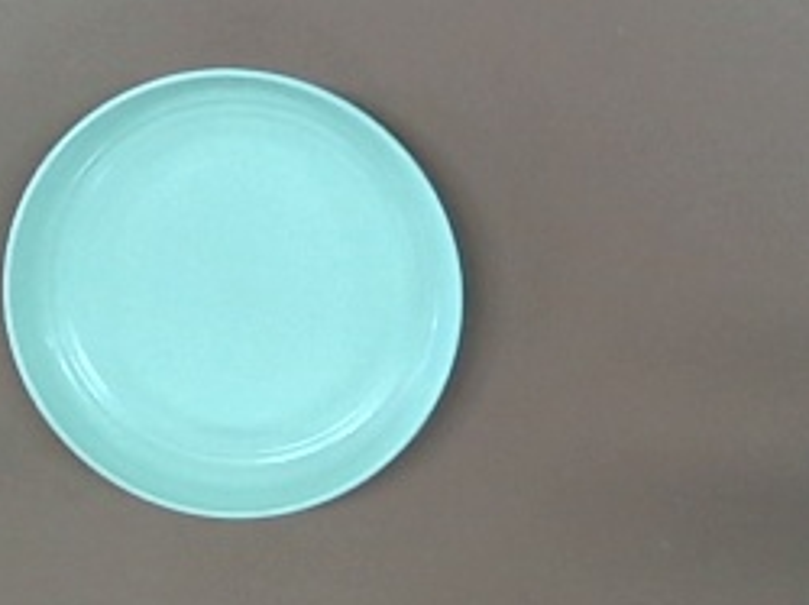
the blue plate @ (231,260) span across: 19.8 cm.
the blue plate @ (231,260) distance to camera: 55.5 cm.
